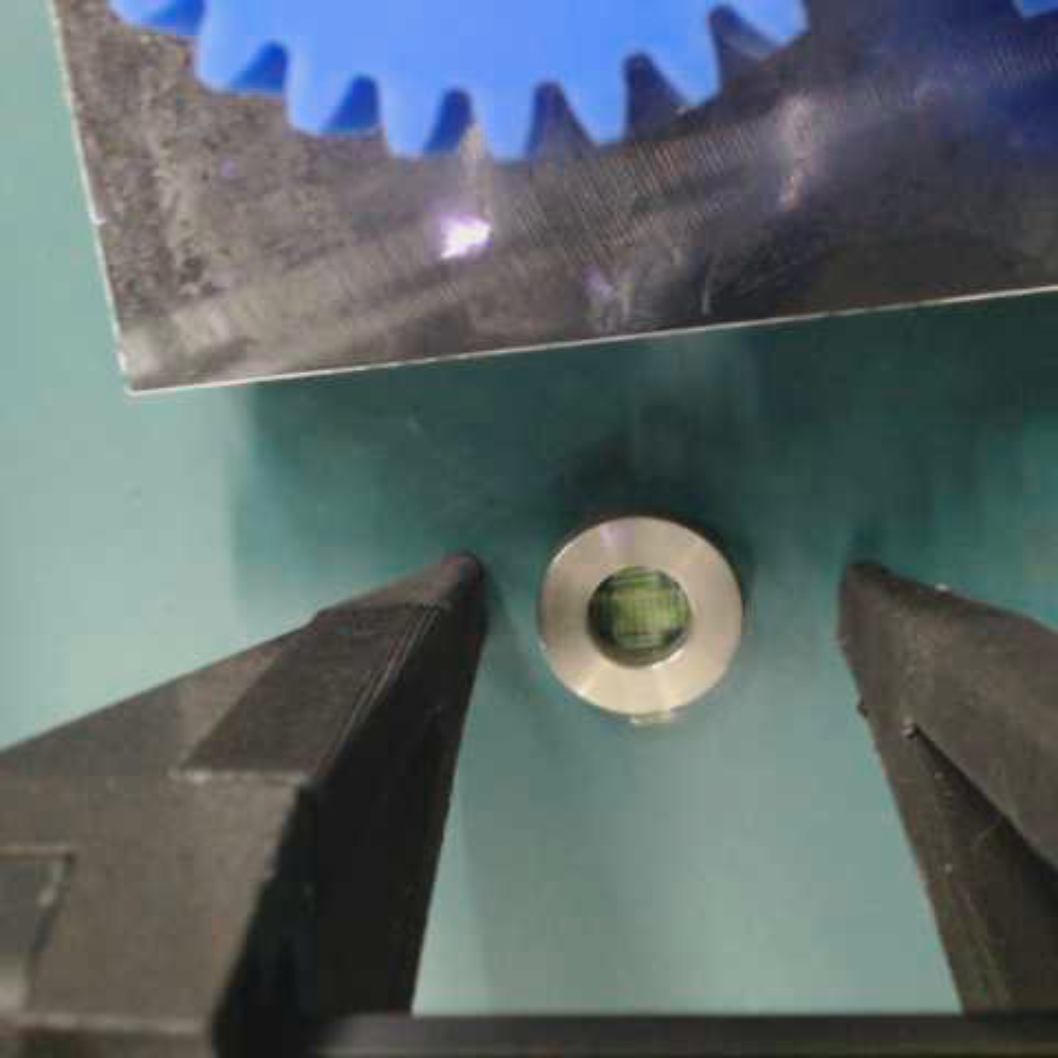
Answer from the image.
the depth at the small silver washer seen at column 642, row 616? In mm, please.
~168 mm.
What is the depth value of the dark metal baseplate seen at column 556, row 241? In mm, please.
~134 mm.
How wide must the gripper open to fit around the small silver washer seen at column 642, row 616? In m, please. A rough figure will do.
~0.02 m.
